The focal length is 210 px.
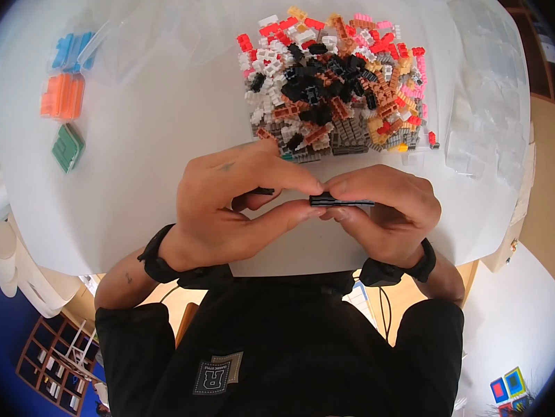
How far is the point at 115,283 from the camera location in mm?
188

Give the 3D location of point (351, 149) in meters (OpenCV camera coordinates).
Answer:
(0.069, -0.055, 0.185)

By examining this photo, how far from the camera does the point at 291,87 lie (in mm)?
133

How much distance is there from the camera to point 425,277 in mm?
186

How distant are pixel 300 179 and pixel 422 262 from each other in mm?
177

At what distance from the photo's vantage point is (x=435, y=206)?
0.389 ft

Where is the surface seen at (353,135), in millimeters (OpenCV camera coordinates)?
(68, -65, 174)

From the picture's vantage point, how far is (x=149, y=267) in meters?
0.166

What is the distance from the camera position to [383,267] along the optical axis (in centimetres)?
21.4

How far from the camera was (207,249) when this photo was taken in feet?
0.444

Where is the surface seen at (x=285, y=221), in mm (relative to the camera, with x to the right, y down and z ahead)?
(5, 8, 134)

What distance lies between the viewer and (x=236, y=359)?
0.202m

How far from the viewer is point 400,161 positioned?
0.665 feet
